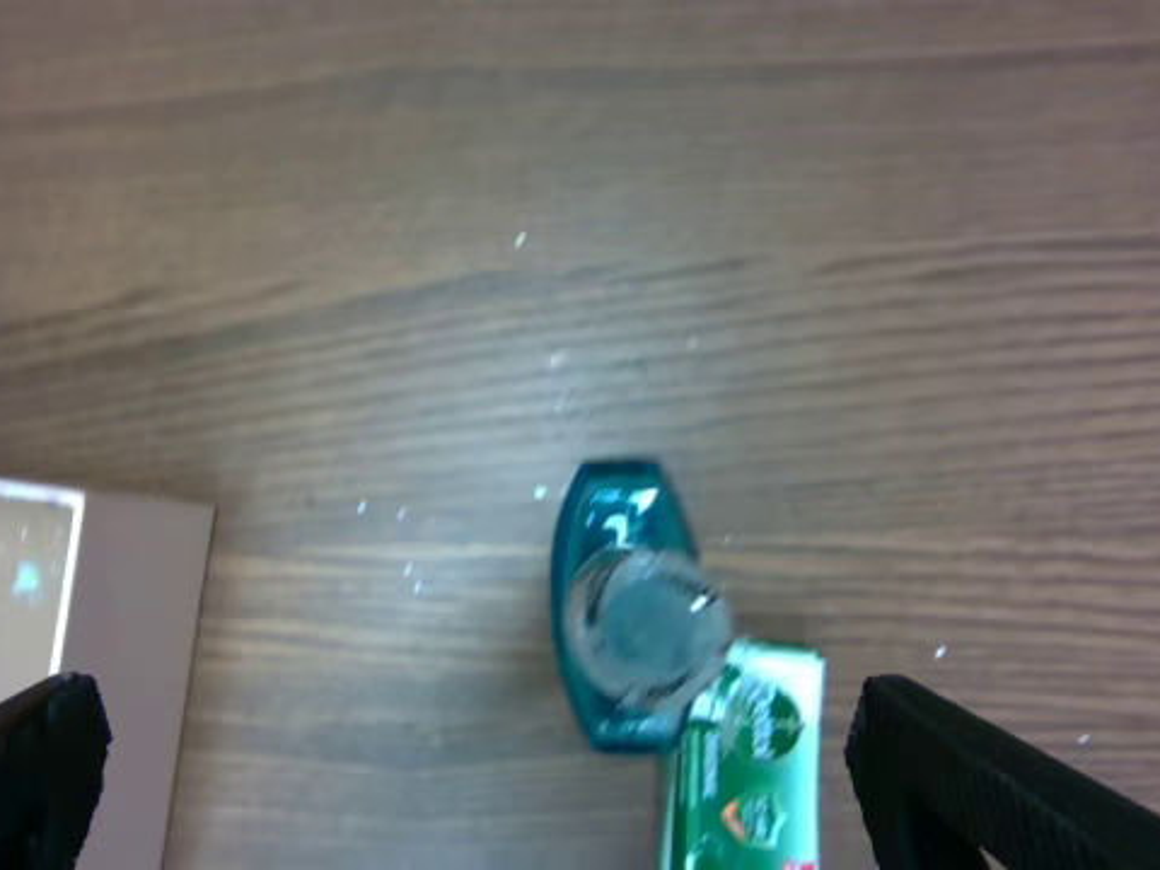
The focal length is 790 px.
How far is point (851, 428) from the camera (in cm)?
32.0
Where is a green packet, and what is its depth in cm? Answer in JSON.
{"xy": [740, 772], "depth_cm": 28.2}
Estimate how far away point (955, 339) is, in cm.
31.9
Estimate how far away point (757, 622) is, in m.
0.315
